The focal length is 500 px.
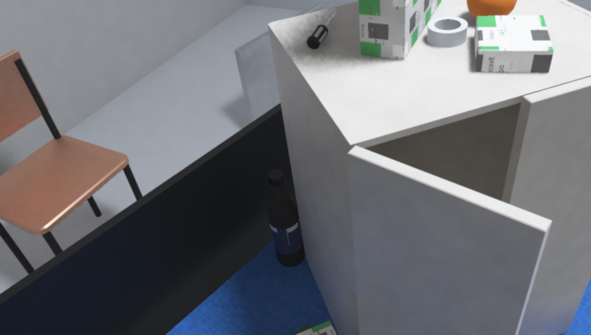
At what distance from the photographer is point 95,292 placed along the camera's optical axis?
2.835 ft

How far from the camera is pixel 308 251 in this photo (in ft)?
3.23

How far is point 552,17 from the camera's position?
62.9cm

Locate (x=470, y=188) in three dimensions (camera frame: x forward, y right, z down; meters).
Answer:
(0.656, 0.232, 0.027)

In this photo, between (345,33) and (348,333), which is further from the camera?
(348,333)

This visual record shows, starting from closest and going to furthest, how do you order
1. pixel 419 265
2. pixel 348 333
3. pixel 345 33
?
1. pixel 419 265
2. pixel 345 33
3. pixel 348 333

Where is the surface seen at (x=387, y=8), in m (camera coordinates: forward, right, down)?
(0.560, 0.103, -0.180)

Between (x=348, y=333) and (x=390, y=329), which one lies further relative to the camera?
(x=348, y=333)

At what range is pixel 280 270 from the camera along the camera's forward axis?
3.392 ft

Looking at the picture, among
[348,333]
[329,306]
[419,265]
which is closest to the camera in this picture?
[419,265]

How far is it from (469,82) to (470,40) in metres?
0.10

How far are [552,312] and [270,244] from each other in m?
0.56

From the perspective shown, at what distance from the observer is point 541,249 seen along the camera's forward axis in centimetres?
38.8

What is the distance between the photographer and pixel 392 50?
59.0cm

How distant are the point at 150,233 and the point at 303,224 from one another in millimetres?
284

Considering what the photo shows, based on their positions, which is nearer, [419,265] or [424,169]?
[419,265]

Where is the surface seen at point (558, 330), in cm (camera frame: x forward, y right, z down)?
(84.2, 44.6, 27.6)

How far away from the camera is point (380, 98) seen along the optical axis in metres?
0.54

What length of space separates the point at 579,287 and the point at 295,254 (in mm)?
505

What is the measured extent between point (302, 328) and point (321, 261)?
0.14 meters

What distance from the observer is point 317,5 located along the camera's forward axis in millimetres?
2589

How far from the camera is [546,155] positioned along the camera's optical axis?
554 mm

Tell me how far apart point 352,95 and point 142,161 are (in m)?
2.28
